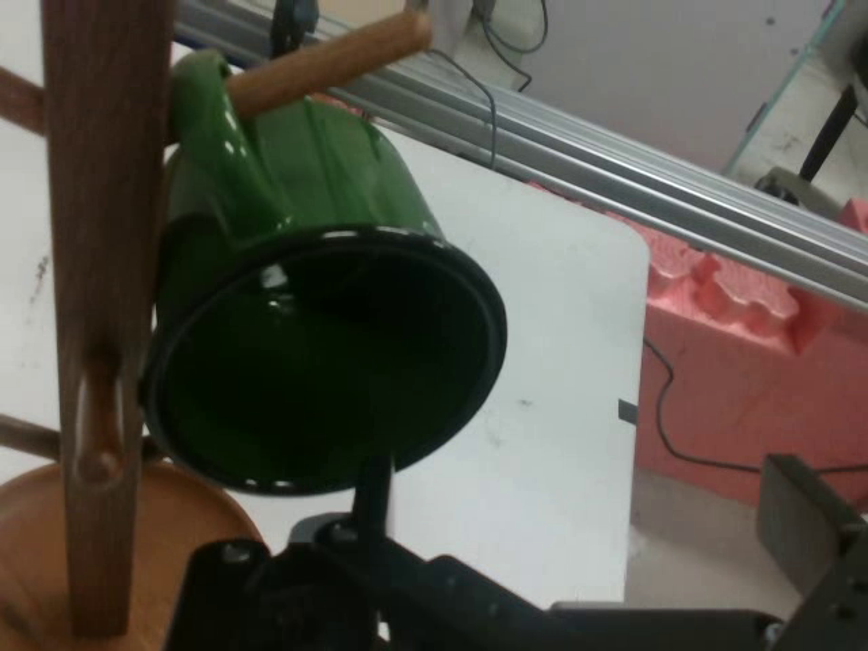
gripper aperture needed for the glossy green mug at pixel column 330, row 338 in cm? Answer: 8.0cm.
